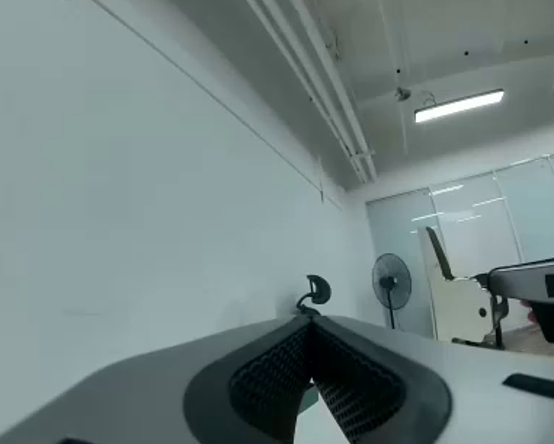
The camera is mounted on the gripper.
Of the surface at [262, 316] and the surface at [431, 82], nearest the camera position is the surface at [262, 316].
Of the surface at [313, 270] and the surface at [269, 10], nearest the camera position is the surface at [269, 10].
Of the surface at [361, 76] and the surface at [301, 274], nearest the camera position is the surface at [301, 274].
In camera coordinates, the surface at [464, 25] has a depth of 157 centimetres.
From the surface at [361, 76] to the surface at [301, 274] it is 290 centimetres.
